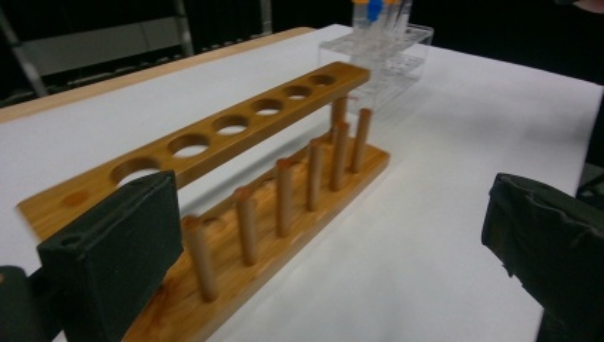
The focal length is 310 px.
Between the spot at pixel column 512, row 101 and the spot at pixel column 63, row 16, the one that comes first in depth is the spot at pixel column 512, row 101.
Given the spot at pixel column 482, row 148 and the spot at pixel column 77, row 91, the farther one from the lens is the spot at pixel column 77, row 91.
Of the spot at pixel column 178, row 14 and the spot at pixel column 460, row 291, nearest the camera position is the spot at pixel column 460, row 291.
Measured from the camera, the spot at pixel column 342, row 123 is 21 centimeters away.
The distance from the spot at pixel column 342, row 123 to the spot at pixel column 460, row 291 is 13 centimeters.
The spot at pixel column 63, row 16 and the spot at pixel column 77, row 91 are 141 centimeters apart.
